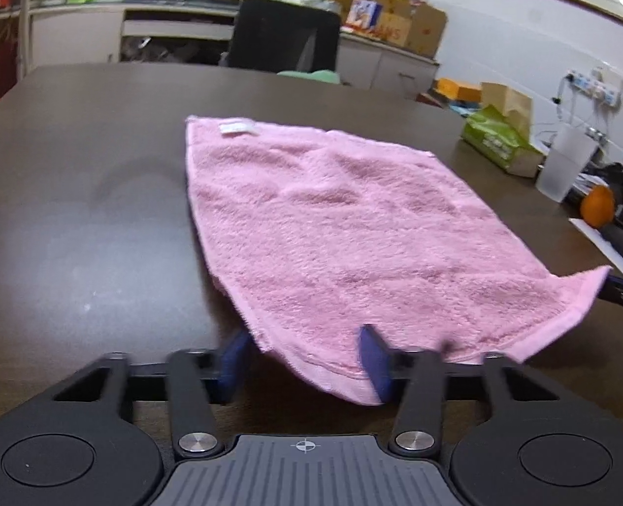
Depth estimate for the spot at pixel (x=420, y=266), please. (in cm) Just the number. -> 25.2
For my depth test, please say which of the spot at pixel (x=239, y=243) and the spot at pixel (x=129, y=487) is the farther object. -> spot at pixel (x=239, y=243)
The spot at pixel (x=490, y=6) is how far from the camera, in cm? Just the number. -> 139.5
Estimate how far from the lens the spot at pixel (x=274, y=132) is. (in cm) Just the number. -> 36.3
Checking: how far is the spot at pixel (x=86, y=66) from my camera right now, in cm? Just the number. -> 47.5
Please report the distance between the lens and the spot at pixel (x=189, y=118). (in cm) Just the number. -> 36.2
